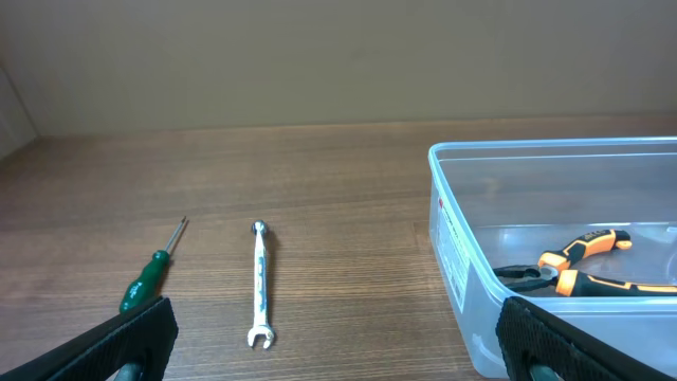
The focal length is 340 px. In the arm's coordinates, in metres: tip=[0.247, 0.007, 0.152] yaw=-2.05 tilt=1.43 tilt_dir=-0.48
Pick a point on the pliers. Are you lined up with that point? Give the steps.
Pliers: pixel (546, 274)
Spot straight below the gripper: below the image
Gap right in the image ≈ 0.173 m
Gap up in the image ≈ 0.142 m
Image right, in the arm's axes = (cos(yaw), sin(yaw)) = (cos(-2.05), sin(-2.05)) = (-0.461, -0.887)
Image up, in the arm's axes = (-sin(yaw), cos(yaw)) = (0.887, -0.461)
Move = gap right × image right + gap up × image up = 0.173 × (-0.461, -0.887) + 0.142 × (0.887, -0.461) = (0.046, -0.219) m
New position = tip + move = (0.247, 0.007) + (0.046, -0.219) = (0.293, -0.212) m
Length of the move = √(0.046² + (-0.219)²) = 0.224 m
Lined up (within 0.02 m)? 0.224 ≥ 0.02, so no
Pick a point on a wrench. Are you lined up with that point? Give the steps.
Wrench: pixel (261, 328)
Spot straight below the gripper: below the image
Gap right in the image ≈ -0.065 m
Gap up in the image ≈ 0.104 m
Image right, in the arm's axes = (cos(yaw), sin(yaw)) = (cos(-2.05), sin(-2.05)) = (-0.461, -0.887)
Image up, in the arm's axes = (-sin(yaw), cos(yaw)) = (0.887, -0.461)
Move = gap right × image right + gap up × image up = -0.065 × (-0.461, -0.887) + 0.104 × (0.887, -0.461) = (0.122, 0.010) m
New position = tip + move = (0.247, 0.007) + (0.122, 0.010) = (0.369, 0.017) m
Length of the move = √(0.122² + 0.010²) = 0.122 m
Lined up (within 0.02 m)? 0.122 ≥ 0.02, so no
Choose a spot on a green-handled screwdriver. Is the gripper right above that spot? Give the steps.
Green-handled screwdriver: pixel (142, 289)
Spot straight below the gripper: below the image
Gap right in the image ≈ -0.176 m
Gap up in the image ≈ 0.139 m
Image right, in the arm's axes = (cos(yaw), sin(yaw)) = (cos(-2.05), sin(-2.05)) = (-0.461, -0.887)
Image up, in the arm's axes = (-sin(yaw), cos(yaw)) = (0.887, -0.461)
Move = gap right × image right + gap up × image up = -0.176 × (-0.461, -0.887) + 0.139 × (0.887, -0.461) = (0.204, 0.092) m
New position = tip + move = (0.247, 0.007) + (0.204, 0.092) = (0.451, 0.099) m
Length of the move = √(0.204² + 0.092²) = 0.224 m
Lined up (within 0.02 m)? 0.224 ≥ 0.02, so no
